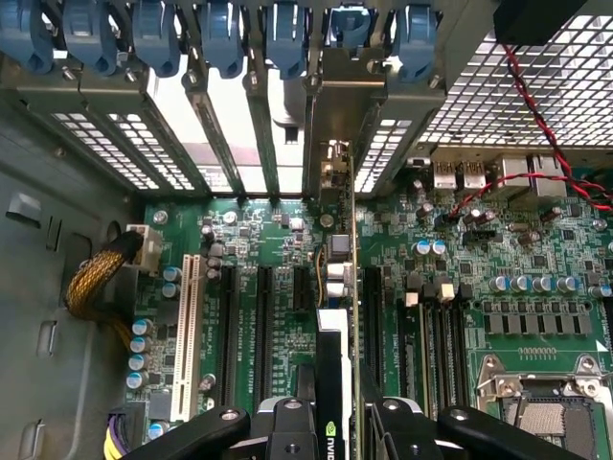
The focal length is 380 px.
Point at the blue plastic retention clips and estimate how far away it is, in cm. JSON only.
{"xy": [287, 34], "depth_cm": 11.0}
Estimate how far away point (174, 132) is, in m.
0.156
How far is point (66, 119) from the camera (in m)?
0.141
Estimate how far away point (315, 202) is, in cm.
23.2
